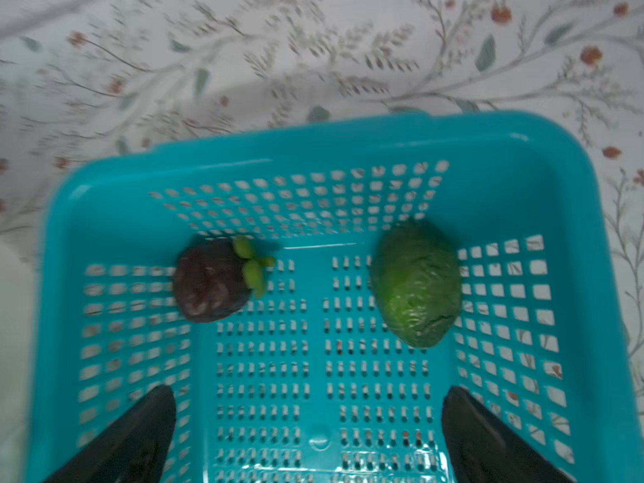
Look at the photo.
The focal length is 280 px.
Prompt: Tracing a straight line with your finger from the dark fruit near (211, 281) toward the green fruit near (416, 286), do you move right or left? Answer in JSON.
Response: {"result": "right"}

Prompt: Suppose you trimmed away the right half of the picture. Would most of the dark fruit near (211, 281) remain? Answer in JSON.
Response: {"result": "yes"}

